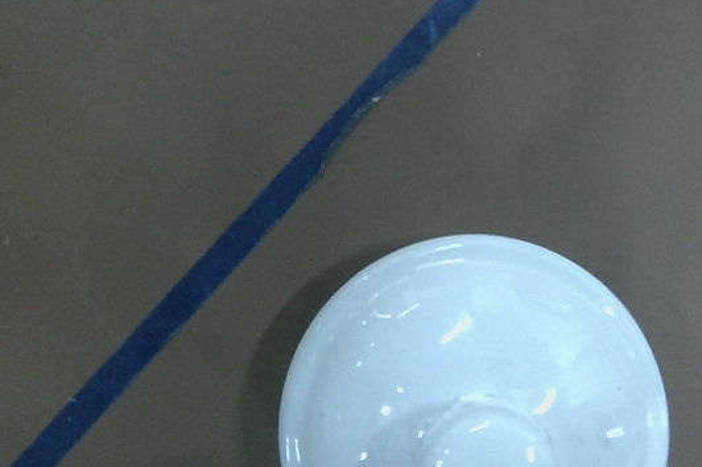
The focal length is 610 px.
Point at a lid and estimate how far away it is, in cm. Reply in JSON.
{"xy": [475, 379], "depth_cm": 17.1}
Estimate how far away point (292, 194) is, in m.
0.184
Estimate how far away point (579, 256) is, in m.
0.184
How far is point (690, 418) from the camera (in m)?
0.182
